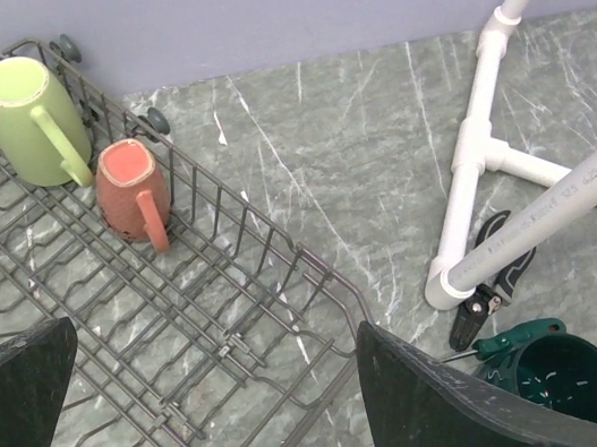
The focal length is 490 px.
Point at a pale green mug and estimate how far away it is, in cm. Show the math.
Location: (36, 129)
Opposite edges: (1, 149), (73, 104)
Span in the image = √((73 - 1)² + (149 - 104)²) = 85 px
Real span ≈ 7.9 cm
Distance from the camera = focal length × real span / span in the image = 490 × 7.9 / 85 = 45.5 cm
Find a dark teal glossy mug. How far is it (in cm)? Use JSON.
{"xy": [557, 372], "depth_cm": 42.0}
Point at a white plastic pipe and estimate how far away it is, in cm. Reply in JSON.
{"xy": [510, 161], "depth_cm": 52.9}
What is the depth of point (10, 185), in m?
0.505
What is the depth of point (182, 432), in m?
0.420
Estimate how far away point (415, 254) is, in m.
0.504
